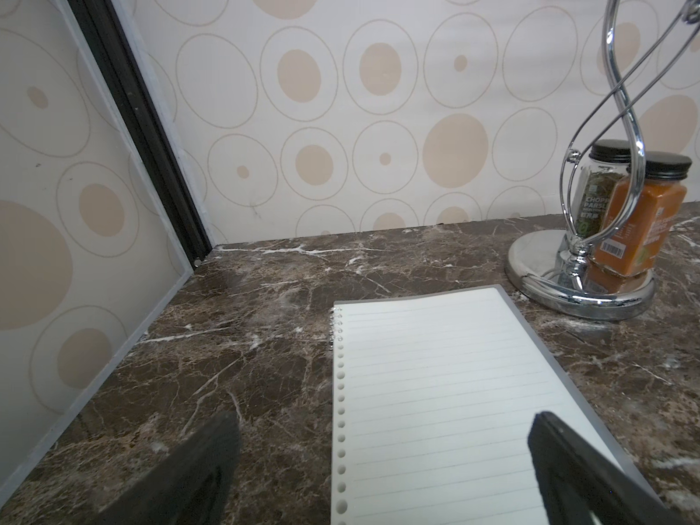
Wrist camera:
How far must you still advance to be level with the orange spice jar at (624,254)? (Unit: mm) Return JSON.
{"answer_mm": 200}

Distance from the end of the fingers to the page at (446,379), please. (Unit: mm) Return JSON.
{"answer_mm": 158}

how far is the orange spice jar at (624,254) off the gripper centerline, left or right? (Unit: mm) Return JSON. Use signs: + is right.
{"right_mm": 239}

